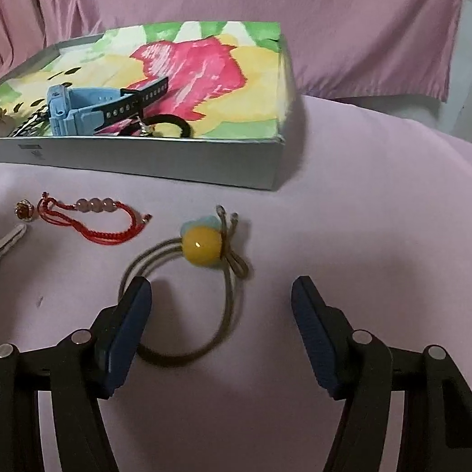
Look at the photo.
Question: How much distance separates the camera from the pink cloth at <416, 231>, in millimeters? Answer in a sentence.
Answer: The range from the camera to the pink cloth at <416, 231> is 143 millimeters.

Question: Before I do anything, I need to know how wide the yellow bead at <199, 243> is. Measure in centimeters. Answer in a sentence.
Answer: The yellow bead at <199, 243> measures 1.7 centimeters across.

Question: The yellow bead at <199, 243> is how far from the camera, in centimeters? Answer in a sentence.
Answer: The distance from the camera to the yellow bead at <199, 243> is 11.5 centimeters.

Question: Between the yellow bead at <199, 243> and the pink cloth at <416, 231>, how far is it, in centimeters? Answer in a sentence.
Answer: The actual distance between the pink cloth at <416, 231> and the yellow bead at <199, 243> is close to 13.4 centimeters.

